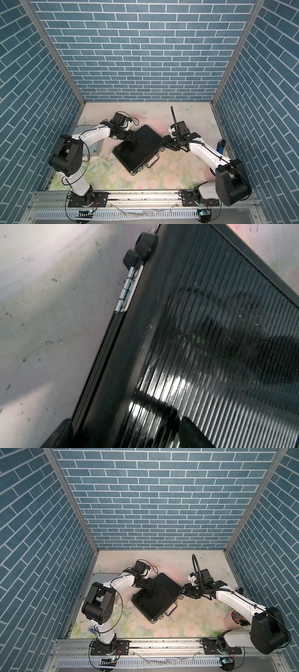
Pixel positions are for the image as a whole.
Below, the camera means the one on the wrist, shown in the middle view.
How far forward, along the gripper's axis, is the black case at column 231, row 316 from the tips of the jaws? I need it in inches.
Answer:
1.5 inches
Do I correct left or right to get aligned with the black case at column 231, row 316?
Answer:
right
